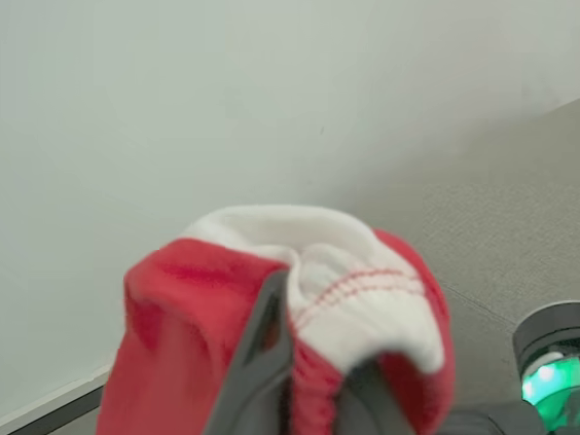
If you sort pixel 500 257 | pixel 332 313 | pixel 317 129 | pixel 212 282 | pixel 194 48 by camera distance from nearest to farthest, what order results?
pixel 332 313 < pixel 212 282 < pixel 500 257 < pixel 194 48 < pixel 317 129

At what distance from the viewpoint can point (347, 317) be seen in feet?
0.27

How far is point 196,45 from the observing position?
27.59 inches

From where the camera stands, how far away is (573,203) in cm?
60.0

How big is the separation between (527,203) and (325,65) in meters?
0.41

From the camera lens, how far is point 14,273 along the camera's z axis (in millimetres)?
651

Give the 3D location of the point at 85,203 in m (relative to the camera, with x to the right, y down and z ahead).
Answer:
(-0.277, -0.019, 0.680)

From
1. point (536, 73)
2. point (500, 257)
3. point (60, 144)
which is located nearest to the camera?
point (500, 257)

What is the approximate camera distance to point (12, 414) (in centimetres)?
71.1

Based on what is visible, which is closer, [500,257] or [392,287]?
[392,287]

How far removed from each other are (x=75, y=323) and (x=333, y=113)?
21.85 inches

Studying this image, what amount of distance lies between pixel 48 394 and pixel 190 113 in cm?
47.7

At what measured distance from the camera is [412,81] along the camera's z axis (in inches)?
39.76

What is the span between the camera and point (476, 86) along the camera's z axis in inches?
45.53

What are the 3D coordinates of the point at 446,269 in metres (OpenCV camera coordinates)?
(0.174, 0.059, 0.551)

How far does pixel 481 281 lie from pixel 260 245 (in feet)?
1.53

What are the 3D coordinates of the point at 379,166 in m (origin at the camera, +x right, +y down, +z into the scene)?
(0.186, -0.105, 1.042)

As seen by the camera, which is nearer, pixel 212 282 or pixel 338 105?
pixel 212 282

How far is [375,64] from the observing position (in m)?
0.93

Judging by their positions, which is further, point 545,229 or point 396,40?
point 396,40

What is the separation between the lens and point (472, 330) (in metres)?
0.51

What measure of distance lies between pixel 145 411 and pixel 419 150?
3.446ft

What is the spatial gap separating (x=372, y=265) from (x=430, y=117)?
106.0 centimetres
